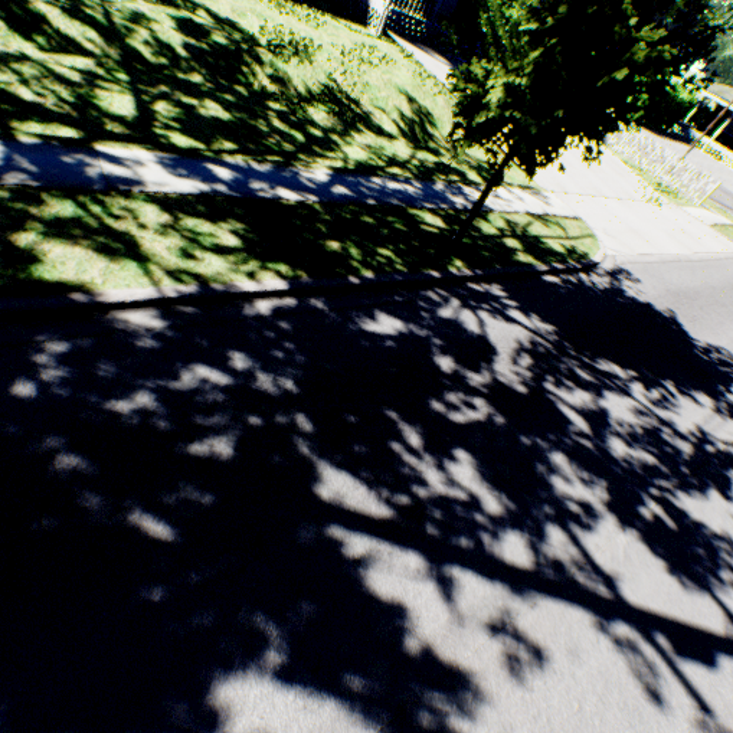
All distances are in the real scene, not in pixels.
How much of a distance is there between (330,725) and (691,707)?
3.47 metres

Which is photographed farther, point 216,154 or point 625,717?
point 216,154

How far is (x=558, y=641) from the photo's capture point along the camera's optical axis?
4360mm

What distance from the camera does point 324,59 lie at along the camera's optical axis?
12.2 m

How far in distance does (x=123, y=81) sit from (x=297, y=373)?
7.09 m

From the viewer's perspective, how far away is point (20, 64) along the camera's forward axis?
7.11 metres

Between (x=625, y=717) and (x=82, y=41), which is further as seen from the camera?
(x=82, y=41)

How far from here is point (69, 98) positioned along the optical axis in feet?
23.3

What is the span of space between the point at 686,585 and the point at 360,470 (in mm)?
3968

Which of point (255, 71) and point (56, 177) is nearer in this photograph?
point (56, 177)

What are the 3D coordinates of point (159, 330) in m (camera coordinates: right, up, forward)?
(-2.24, 0.40, 4.86)

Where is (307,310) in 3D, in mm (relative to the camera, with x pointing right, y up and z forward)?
(-796, 764, 6050)

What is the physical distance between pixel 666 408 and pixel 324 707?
7287 mm

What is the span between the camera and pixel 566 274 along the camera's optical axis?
1037 cm

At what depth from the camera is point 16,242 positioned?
471cm

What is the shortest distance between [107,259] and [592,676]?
6347mm

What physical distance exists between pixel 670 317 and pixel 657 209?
33.1 ft

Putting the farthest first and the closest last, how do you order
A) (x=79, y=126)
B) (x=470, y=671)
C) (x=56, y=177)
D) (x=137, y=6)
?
(x=137, y=6)
(x=79, y=126)
(x=56, y=177)
(x=470, y=671)

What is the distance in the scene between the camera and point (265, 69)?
1061cm

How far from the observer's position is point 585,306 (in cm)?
958

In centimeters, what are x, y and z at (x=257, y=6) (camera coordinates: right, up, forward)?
(-323, 1060, 1288)

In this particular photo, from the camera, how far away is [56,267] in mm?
4713

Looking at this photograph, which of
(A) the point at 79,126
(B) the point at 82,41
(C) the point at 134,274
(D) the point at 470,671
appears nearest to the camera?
(D) the point at 470,671
